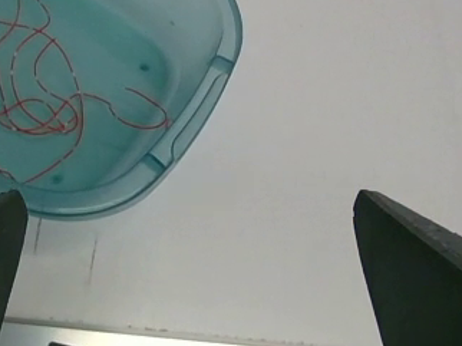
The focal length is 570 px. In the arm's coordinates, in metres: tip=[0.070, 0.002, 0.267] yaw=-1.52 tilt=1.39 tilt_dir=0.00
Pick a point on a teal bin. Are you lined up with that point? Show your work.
Teal bin: pixel (5, 17)
Spot straight below the gripper: (89, 341)
Offset right in the picture ≈ -0.092 m
Offset up in the picture ≈ 0.251 m
Picture right, in the arm's axes = (cos(yaw), sin(yaw)) = (cos(-1.52), sin(-1.52)) = (0.051, -0.999)
Picture up, in the arm's axes = (-sin(yaw), cos(yaw)) = (0.999, 0.051)
Move = offset right × picture right + offset up × picture up = -0.092 × (0.051, -0.999) + 0.251 × (0.999, 0.051) = (0.246, 0.105) m
New position = tip + move = (0.070, 0.002) + (0.246, 0.105) = (0.316, 0.107) m
Distance to move = √(0.246² + 0.105²) = 0.267 m
Lined up (within 0.02 m)? 0.267 ≥ 0.02, so no
